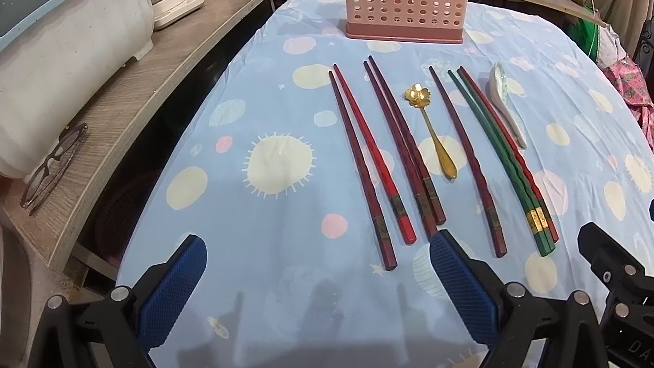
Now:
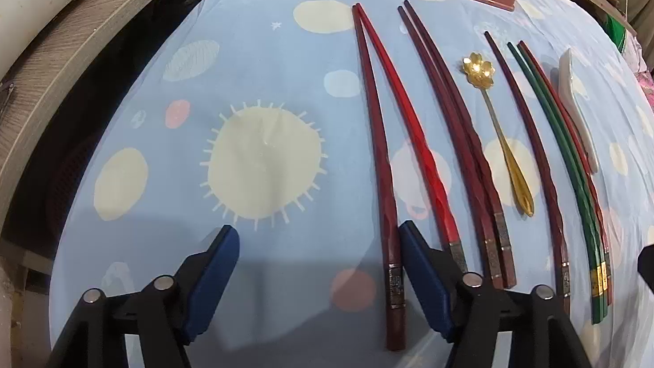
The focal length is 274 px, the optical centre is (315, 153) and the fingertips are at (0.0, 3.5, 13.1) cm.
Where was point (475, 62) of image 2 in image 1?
[414, 90]
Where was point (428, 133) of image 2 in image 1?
[378, 140]
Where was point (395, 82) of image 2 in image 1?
[357, 113]
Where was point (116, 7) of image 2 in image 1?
[167, 74]
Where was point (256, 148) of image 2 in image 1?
[275, 157]
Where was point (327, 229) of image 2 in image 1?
[318, 194]
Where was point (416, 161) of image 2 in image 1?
[370, 155]
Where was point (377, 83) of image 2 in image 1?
[348, 113]
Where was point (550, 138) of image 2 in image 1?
[478, 129]
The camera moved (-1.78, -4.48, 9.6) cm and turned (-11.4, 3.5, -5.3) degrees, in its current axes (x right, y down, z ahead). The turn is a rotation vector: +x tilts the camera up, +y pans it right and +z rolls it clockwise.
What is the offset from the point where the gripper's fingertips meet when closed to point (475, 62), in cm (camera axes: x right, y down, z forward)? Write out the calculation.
In image 1: (414, 90)
Lens distortion: too large to triangulate
Depth by eye ≈ 16.5 cm
Right of the camera ≈ 11.5 cm
Down from the camera ≈ -6.6 cm
From the fingertips = (right, down, depth) − fingertips = (11.5, -6.6, 16.5) − (0.0, 3.5, 13.1) = (11.5, -10.1, 3.4) cm
Would closing now pinch that exact spot? no
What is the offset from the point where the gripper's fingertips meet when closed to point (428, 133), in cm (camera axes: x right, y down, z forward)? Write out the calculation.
In image 1: (378, 140)
Lens distortion: too large to triangulate
Depth by eye ≈ 14.5 cm
Right of the camera ≈ 6.3 cm
Down from the camera ≈ -1.1 cm
From the fingertips = (right, down, depth) − fingertips = (6.3, -1.1, 14.5) − (0.0, 3.5, 13.1) = (6.3, -4.6, 1.4) cm
Would closing now pinch that exact spot? no
